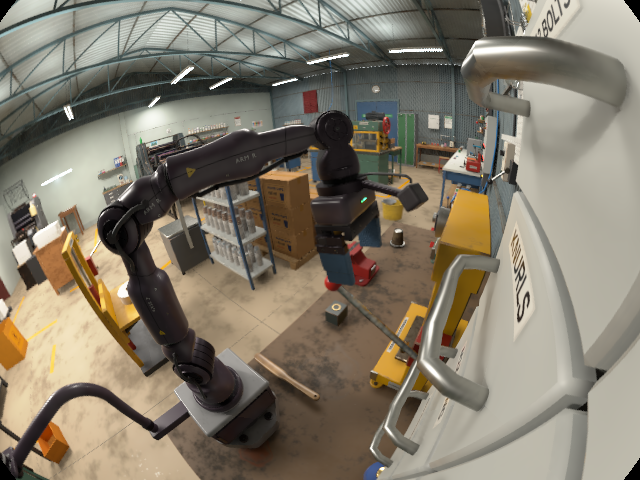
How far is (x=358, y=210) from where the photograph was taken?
28.6 cm

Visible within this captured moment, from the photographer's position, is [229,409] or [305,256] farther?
[305,256]

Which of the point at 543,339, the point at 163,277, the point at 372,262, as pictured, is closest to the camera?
the point at 543,339

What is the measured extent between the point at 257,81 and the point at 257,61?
2553 millimetres

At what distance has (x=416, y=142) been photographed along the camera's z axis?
6.824 m

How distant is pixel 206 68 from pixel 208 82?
3.353 feet

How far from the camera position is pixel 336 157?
0.267m

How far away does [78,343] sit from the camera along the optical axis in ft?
4.722

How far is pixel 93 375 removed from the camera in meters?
1.178

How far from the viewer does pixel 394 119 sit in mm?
7087

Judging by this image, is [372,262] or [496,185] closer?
[372,262]

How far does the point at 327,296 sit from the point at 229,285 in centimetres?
178.4

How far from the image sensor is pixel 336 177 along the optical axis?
10.78 inches

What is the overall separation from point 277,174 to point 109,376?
2714 millimetres

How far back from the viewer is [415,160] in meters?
7.088

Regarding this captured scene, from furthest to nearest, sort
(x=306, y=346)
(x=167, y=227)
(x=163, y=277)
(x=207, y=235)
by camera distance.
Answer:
(x=207, y=235) > (x=167, y=227) > (x=306, y=346) > (x=163, y=277)

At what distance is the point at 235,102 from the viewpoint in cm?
844.4

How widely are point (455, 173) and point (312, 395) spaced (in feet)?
11.992

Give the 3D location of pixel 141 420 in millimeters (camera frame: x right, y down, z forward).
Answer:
(-386, 390, 288)

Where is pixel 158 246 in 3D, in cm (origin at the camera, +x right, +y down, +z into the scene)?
(-279.6, 11.3, 337.3)

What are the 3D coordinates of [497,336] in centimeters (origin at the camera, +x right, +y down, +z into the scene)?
(9.6, 5.2, 9.3)

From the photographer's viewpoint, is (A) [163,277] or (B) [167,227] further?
(B) [167,227]

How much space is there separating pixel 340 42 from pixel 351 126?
7208 mm
